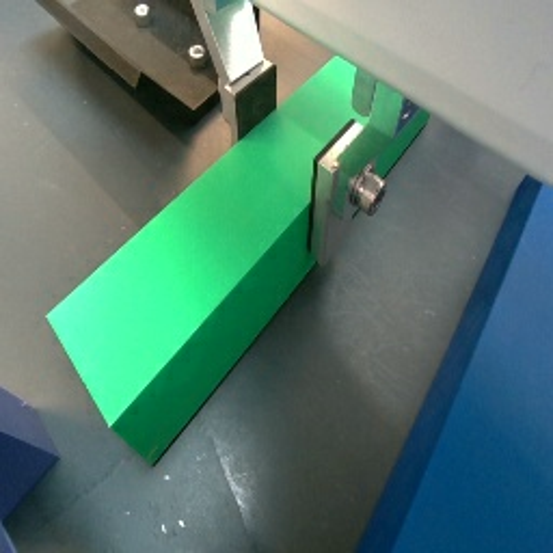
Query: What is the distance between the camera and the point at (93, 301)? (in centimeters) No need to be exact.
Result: About 12 centimeters
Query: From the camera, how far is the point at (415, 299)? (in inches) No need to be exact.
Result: About 6 inches
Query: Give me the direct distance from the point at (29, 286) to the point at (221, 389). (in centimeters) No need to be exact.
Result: About 9 centimeters
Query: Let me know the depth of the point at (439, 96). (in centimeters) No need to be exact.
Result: About 6 centimeters
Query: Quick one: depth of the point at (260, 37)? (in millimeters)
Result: About 228 millimeters
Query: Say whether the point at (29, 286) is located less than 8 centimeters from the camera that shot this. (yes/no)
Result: No
